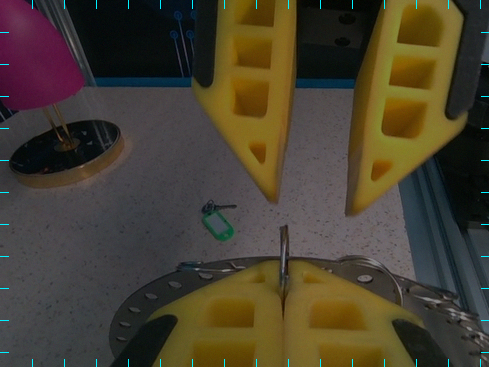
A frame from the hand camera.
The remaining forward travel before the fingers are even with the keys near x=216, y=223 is 24.6 centimeters.
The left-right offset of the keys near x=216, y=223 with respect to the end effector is 7.8 centimeters left.
